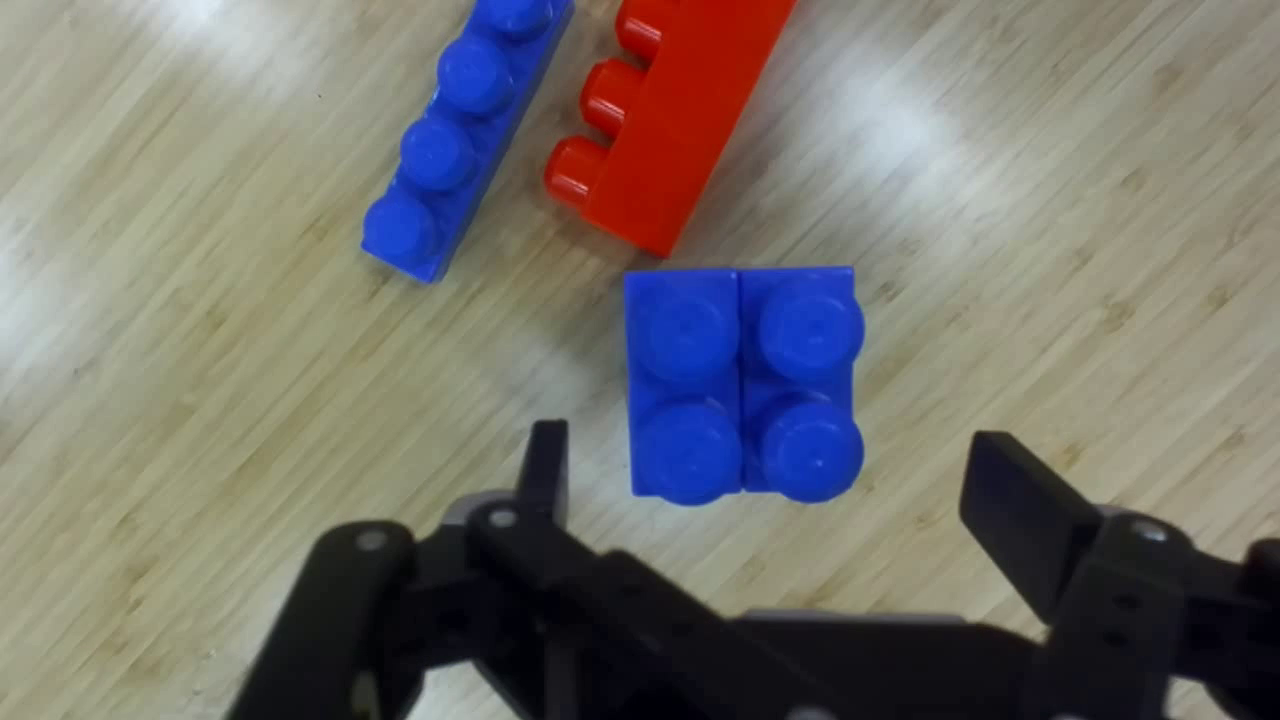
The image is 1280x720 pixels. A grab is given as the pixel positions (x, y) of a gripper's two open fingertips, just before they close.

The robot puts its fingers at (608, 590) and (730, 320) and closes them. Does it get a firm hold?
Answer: No

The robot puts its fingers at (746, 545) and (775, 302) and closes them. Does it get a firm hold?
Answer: No

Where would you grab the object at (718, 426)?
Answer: [[588, 381], [877, 367]]

